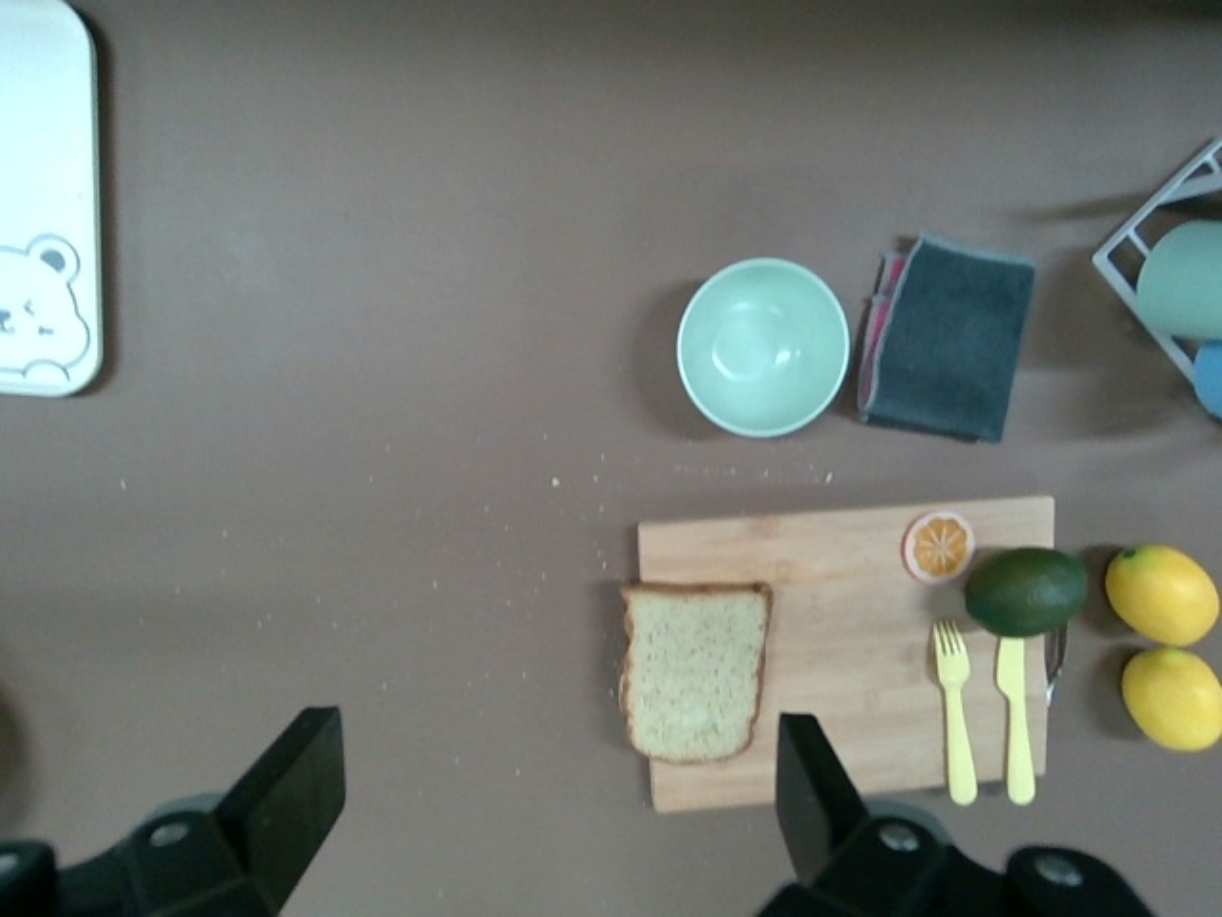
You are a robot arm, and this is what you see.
Question: For someone looking through this camera's viewfinder, is the cutting board seen at (850, 658) on their right or left?
Answer: Right

Question: If the cutting board seen at (850, 658) were pushed sideways toward the image's nearest edge, would it go left or right?
Answer: Right

